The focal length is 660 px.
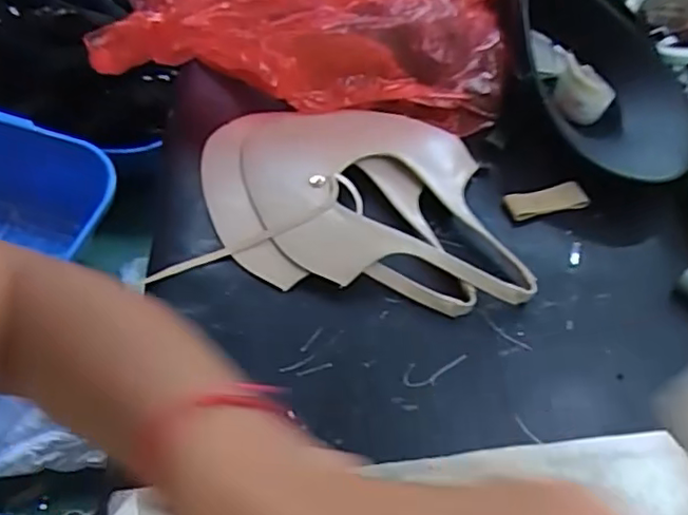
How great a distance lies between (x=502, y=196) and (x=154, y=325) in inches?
12.46

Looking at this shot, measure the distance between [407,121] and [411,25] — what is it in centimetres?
7.2

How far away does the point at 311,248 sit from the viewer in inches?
17.14

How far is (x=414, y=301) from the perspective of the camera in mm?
432

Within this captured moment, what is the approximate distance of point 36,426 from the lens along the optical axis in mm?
1036

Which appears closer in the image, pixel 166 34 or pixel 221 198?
pixel 221 198

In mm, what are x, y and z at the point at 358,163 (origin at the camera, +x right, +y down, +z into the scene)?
(11, -70, 492)

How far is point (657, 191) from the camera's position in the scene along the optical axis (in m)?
0.482

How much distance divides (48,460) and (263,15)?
803 mm

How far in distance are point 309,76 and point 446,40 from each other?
0.368 feet

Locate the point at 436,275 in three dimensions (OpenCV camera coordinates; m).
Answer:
(0.060, 0.012, 0.432)

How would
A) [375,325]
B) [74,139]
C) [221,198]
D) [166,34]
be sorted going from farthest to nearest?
1. [74,139]
2. [166,34]
3. [221,198]
4. [375,325]

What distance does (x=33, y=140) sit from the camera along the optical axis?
1281 millimetres

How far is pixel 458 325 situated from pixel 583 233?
0.132 m

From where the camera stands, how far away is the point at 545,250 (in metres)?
0.471

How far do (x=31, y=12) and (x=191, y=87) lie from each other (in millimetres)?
948

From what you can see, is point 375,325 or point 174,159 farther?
point 174,159

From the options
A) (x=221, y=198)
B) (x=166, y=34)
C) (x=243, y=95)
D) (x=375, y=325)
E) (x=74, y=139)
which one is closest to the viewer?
(x=375, y=325)

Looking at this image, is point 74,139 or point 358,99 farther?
point 74,139

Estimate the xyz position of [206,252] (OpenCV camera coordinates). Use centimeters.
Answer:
(-9.4, -0.3, 45.2)

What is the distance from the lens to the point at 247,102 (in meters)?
0.580

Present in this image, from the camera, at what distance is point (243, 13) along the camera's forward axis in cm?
50.8

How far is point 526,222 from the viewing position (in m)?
0.486
